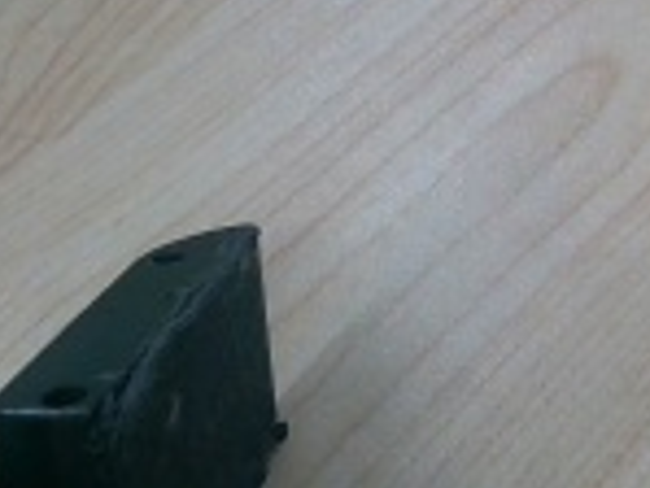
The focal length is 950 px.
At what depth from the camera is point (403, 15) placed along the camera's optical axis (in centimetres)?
13.3

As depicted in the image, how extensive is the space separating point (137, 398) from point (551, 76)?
3.06 inches

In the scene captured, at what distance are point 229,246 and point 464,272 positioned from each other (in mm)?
34

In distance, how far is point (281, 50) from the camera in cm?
13.3

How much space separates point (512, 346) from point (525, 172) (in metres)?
0.02

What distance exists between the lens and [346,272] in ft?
0.38

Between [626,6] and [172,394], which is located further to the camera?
[626,6]

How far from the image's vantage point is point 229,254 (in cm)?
8.8

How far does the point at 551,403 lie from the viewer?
102 millimetres

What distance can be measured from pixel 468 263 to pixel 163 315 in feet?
0.15

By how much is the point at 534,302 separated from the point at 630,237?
1.5 centimetres

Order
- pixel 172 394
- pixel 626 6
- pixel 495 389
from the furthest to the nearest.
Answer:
pixel 626 6 → pixel 495 389 → pixel 172 394

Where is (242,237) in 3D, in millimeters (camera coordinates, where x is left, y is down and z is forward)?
(7, 0, 91)

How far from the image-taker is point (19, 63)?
0.14m

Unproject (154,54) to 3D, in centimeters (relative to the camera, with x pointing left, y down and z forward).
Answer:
(2.2, -2.5, 13.6)

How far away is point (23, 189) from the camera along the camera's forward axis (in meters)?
0.13

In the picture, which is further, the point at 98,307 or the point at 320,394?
the point at 320,394

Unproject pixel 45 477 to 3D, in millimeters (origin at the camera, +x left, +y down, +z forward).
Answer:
(18, 16, 67)

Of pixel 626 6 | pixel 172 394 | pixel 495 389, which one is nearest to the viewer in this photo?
pixel 172 394

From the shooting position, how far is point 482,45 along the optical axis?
0.422ft

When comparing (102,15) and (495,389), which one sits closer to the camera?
(495,389)

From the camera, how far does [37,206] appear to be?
0.13m

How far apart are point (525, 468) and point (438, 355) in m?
0.02
